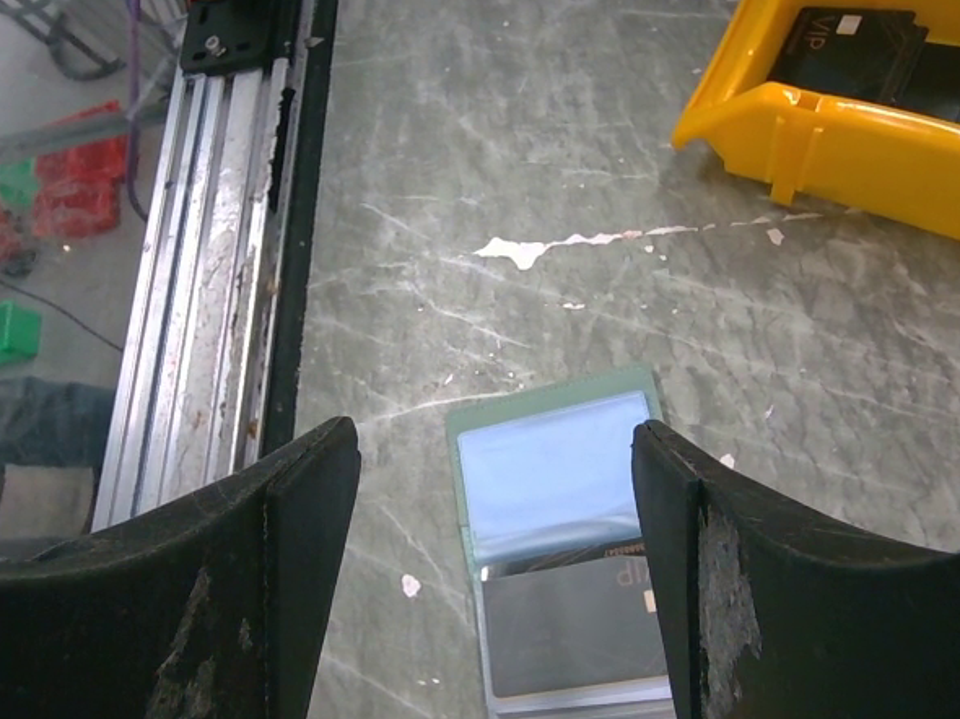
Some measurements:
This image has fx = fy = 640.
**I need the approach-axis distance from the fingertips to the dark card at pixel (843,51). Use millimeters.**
229

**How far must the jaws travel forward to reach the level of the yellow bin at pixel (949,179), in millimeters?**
122

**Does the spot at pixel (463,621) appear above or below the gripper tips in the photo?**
below

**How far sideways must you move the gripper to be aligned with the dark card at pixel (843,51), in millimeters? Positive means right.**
161

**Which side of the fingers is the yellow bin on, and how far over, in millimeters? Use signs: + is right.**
166

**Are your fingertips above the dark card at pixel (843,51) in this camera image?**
no

